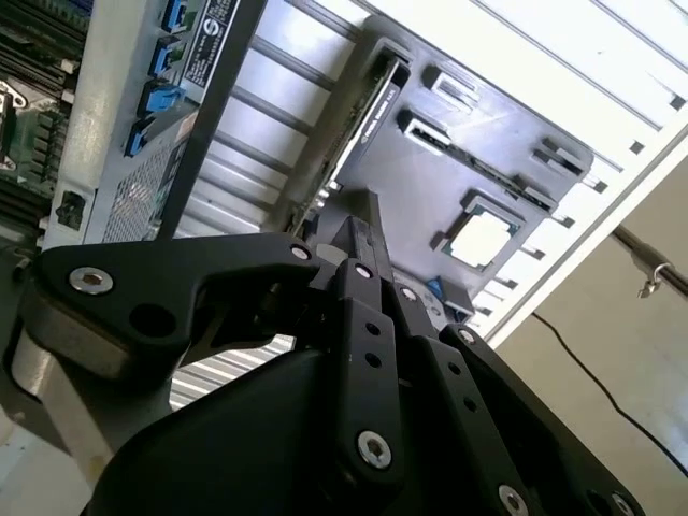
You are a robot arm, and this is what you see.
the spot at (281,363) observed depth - 8.1 centimeters
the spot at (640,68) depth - 32.0 centimeters
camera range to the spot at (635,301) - 152.9 centimeters
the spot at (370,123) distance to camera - 26.4 centimeters
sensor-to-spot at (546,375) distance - 171.4 centimeters
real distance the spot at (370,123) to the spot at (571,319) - 157.7 centimeters
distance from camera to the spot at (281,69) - 32.1 centimeters
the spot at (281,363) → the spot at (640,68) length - 37.5 centimeters
